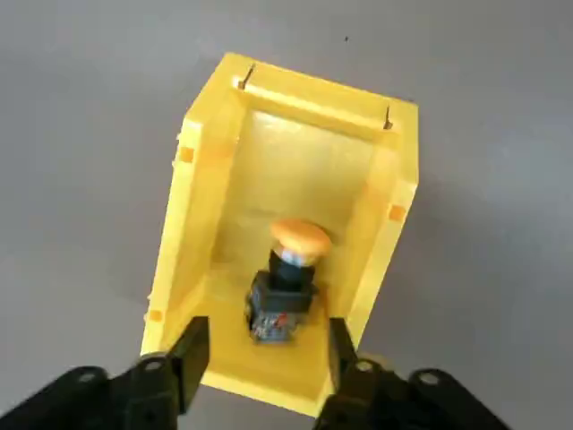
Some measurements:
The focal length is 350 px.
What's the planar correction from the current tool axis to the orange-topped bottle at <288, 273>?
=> 8 millimetres right, then 8 millimetres up
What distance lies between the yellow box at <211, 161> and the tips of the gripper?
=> 95 millimetres
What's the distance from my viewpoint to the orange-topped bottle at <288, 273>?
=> 223 millimetres
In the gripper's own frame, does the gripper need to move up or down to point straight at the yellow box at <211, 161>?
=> up
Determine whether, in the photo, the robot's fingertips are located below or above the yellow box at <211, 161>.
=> below
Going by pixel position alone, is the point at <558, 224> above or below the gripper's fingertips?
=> above
